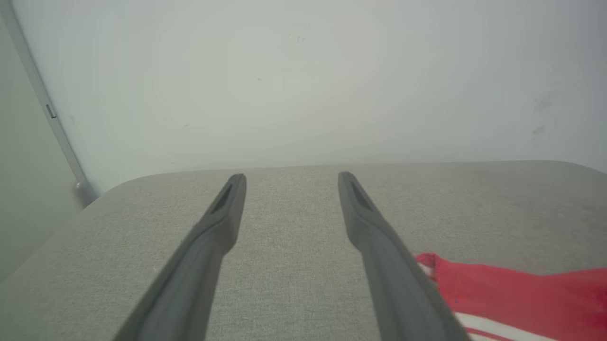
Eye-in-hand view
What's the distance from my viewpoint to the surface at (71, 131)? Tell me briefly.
In this image, the depth of the surface at (71, 131) is roughly 60.7 cm.
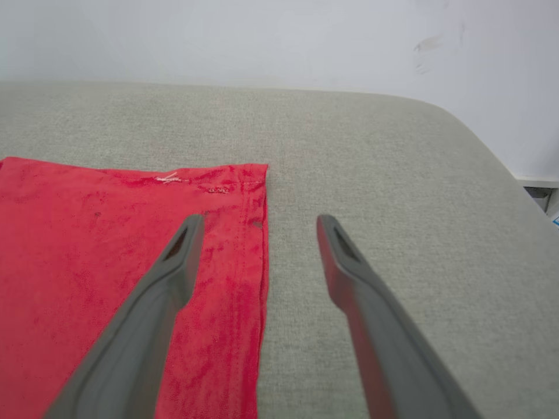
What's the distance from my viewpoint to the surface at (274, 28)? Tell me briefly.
In this image, the depth of the surface at (274, 28) is roughly 47.1 cm.
